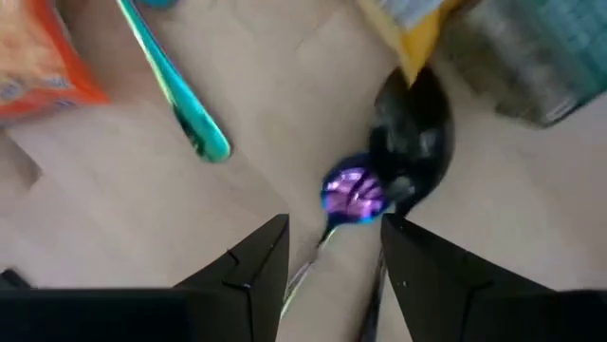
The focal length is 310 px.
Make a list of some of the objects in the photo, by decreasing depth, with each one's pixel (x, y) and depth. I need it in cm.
- teal metallic utensil: [203, 133], 14.1 cm
- purple metallic spoon: [350, 194], 13.6 cm
- black spoon: [412, 145], 12.4 cm
- orange snack bag: [40, 69], 11.7 cm
- yellow packet: [412, 28], 9.7 cm

